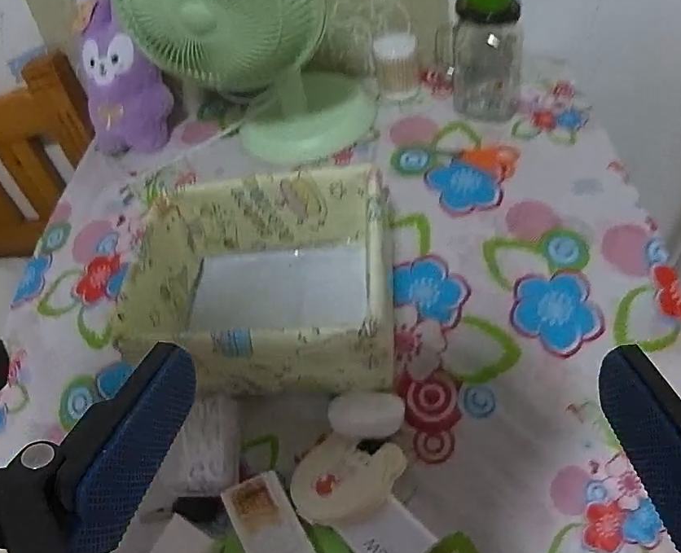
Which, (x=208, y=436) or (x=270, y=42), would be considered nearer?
(x=208, y=436)

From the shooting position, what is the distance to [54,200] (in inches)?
32.60

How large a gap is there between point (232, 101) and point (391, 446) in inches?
21.13

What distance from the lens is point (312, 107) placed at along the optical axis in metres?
0.58

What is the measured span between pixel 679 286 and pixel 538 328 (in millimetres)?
144

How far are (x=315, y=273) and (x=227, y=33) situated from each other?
22.7 cm

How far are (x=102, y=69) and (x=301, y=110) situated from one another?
0.27m

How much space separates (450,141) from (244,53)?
0.827 feet

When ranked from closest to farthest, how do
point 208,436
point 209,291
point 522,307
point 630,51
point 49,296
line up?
point 208,436, point 522,307, point 209,291, point 49,296, point 630,51

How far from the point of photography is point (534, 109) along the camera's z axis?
0.55 meters

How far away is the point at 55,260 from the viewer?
0.55 meters

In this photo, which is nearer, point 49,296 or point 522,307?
point 522,307

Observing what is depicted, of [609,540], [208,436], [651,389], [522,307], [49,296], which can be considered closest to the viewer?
[651,389]

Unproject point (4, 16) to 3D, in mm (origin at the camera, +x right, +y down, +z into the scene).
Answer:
(-529, -364, 562)

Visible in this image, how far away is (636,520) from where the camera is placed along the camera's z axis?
27.7 centimetres

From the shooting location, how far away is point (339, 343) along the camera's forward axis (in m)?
0.32

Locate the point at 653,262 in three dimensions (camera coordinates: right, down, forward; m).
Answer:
(0.284, -0.005, 0.395)

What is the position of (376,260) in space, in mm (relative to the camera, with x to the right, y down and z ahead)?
(24, -11, 338)

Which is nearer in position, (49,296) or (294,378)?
(294,378)

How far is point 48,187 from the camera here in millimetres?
802

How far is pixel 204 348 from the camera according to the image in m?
0.32

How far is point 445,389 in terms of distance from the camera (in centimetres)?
37.3

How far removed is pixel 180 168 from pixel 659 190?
84.7 centimetres
